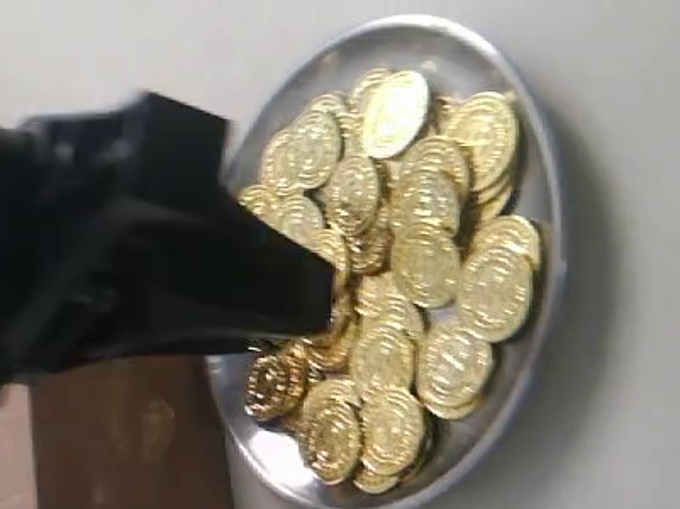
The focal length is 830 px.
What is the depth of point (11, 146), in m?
0.213
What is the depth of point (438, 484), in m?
0.300
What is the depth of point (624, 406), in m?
0.263
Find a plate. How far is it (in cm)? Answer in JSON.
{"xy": [462, 67], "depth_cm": 31.0}
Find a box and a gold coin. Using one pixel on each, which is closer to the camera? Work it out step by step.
Box: pixel (78, 482), depth ≈ 37.7 cm
Gold coin: pixel (496, 279), depth ≈ 29.2 cm
Depths: 29.2 < 37.7
Answer: gold coin
